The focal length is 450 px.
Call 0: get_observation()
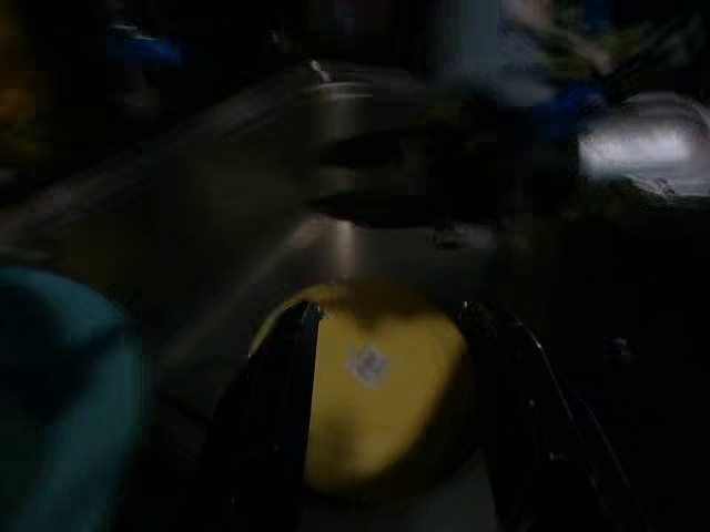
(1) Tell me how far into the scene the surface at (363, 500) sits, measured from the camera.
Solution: Around 32.4 cm
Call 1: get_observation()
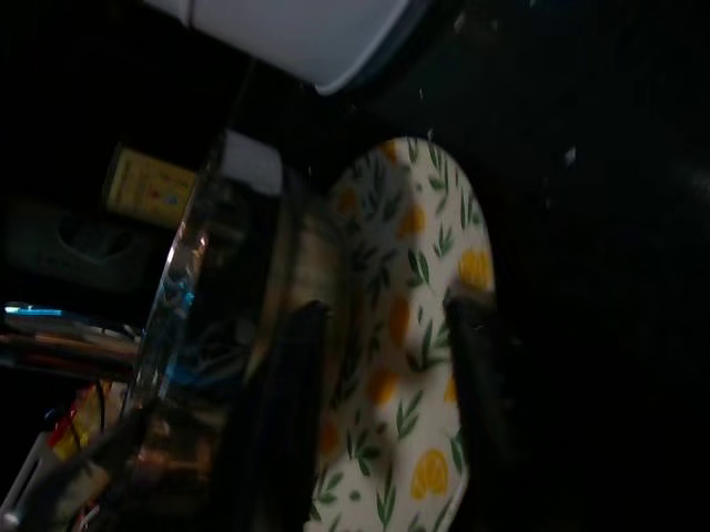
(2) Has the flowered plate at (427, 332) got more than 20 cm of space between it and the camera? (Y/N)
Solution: N
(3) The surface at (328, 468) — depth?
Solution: Around 15.9 cm
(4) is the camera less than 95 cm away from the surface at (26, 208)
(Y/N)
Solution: Y
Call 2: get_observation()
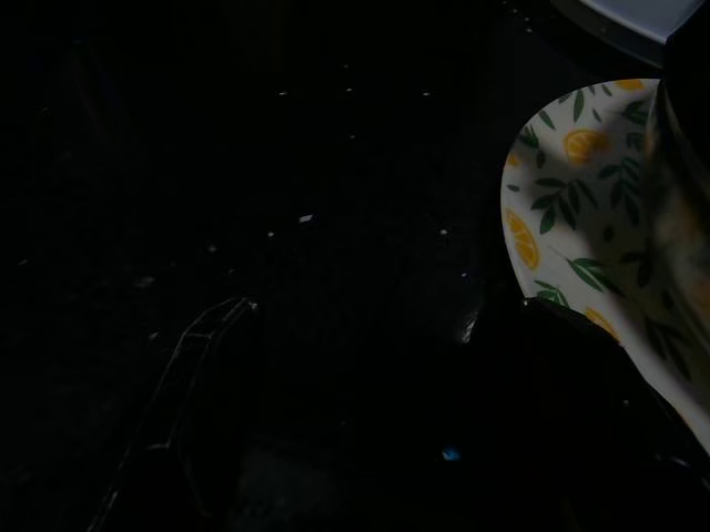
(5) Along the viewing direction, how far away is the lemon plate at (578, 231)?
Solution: Around 14.1 cm
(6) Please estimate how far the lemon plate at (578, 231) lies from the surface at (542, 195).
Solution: Around 1.6 cm
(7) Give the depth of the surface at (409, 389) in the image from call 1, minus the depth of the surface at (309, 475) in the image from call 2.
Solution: 3.6 cm
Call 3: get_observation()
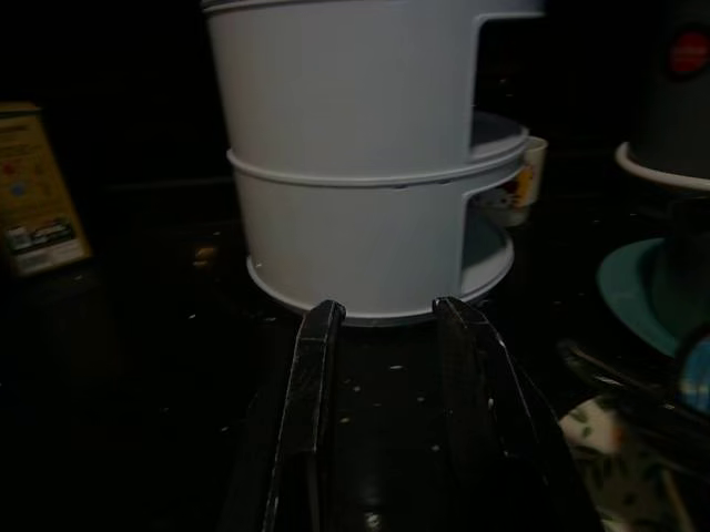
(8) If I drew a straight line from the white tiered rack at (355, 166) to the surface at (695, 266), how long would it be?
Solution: Around 21.6 cm
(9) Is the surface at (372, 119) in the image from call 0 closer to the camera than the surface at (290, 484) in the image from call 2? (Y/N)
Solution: N
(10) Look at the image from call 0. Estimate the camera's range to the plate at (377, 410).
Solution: Around 37.6 cm
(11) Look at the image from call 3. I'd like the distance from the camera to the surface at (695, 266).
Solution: Around 27.1 cm
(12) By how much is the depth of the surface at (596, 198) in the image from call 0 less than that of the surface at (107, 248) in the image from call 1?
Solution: 17.5 cm
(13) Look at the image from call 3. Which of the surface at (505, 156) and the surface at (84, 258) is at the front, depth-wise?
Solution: The surface at (505, 156)
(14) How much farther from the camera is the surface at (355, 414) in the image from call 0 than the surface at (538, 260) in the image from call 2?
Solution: 24.8 cm
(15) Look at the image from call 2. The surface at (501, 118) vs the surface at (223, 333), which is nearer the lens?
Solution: The surface at (223, 333)
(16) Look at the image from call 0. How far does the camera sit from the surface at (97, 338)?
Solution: Around 20.0 cm
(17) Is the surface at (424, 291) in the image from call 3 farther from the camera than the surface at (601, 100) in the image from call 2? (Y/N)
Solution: Y
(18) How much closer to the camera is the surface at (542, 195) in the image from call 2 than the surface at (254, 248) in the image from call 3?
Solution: 21.2 cm
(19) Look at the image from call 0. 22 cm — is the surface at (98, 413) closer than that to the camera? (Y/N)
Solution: Y
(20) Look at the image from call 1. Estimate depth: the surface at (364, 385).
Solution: Around 15.7 cm
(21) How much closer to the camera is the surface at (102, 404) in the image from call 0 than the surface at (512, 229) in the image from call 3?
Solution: 29.0 cm
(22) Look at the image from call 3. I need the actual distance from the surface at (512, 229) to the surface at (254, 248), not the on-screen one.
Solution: Around 26.8 cm
